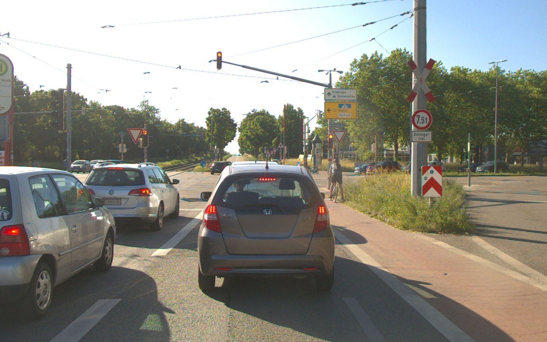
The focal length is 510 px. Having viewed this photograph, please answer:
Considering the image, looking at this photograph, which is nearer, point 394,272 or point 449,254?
point 394,272

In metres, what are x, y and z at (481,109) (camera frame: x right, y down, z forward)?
(32.65, -9.17, 79.92)

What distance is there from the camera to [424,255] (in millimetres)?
8977

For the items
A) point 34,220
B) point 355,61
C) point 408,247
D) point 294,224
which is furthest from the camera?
point 355,61

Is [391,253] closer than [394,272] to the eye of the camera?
No

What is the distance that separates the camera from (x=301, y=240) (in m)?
5.85

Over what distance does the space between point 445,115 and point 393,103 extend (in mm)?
7551

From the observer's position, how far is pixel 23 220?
15.8 feet

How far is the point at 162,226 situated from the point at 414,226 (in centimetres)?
613

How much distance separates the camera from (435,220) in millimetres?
12506

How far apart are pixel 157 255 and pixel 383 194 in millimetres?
10760

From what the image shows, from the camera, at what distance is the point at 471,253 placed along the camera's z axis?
9.19 metres

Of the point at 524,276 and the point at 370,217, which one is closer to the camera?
the point at 524,276

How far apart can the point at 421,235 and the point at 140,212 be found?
6.25 meters

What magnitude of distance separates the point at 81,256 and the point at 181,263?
212 centimetres

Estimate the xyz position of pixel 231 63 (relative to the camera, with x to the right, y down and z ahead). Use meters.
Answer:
(-2.28, -5.47, 27.26)

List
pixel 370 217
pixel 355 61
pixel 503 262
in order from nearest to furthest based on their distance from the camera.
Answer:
pixel 503 262 < pixel 370 217 < pixel 355 61

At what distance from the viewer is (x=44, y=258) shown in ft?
16.5

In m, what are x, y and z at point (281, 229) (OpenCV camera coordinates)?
(0.10, 0.64, 5.87)

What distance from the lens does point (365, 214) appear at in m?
16.0

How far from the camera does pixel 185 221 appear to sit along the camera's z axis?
45.1 ft

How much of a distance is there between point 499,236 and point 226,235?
8008 millimetres

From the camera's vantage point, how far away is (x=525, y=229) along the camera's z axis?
505 inches
